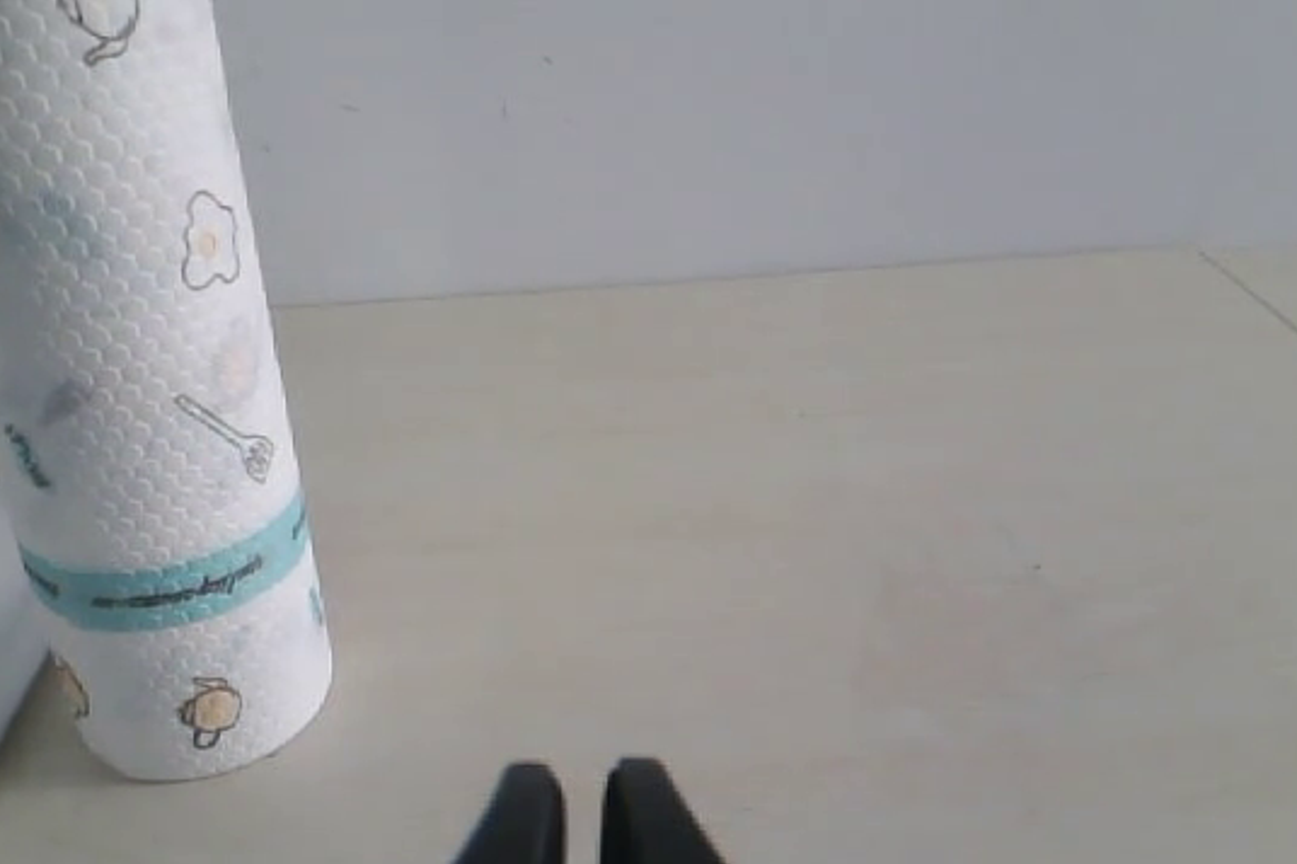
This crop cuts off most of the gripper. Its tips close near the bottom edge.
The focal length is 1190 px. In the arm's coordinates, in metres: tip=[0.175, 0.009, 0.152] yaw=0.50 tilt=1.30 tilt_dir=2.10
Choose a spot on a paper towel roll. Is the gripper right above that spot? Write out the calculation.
Paper towel roll: pixel (54, 129)
Going straight down, the gripper lands: below the picture
Gap right in the picture ≈ -0.118 m
Gap up in the picture ≈ 0.193 m
Picture right, in the arm's axes = (cos(yaw), sin(yaw)) = (cos(0.50), sin(0.50)) = (0.878, 0.479)
Picture up, in the arm's axes = (-sin(yaw), cos(yaw)) = (-0.479, 0.878)
Move = gap right × picture right + gap up × picture up = -0.118 × (0.878, 0.479) + 0.193 × (-0.479, 0.878) = (-0.196, 0.113) m
Target = tip + move = (0.175, 0.009) + (-0.196, 0.113) = (-0.021, 0.122) m
Length of the move = √((-0.196)² + 0.113²) = 0.226 m
Lined up (within 0.02 m)? 0.226 ≥ 0.02, so no
